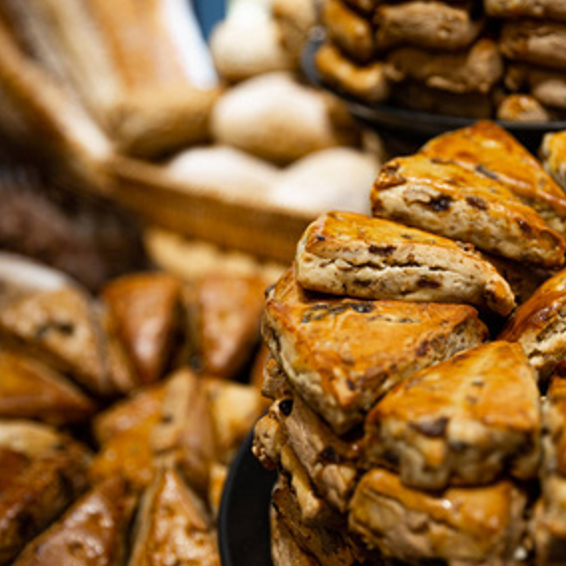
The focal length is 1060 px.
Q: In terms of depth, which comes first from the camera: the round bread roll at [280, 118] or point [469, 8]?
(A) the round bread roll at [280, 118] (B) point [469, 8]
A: (B)
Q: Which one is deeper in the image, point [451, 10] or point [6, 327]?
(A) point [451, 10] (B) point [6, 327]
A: (B)
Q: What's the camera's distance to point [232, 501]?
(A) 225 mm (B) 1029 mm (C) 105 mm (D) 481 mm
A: (D)
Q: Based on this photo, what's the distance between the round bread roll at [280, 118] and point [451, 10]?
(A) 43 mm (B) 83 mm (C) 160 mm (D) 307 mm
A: (D)
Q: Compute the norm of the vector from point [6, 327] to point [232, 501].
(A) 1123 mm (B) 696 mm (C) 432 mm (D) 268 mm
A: (D)
